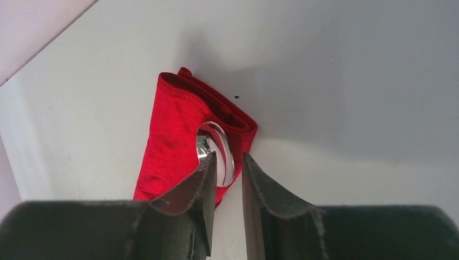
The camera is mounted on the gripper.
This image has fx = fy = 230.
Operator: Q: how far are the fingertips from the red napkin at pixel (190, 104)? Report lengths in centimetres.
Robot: 4.4 cm
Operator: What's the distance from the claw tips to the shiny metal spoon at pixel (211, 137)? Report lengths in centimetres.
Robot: 1.7 cm
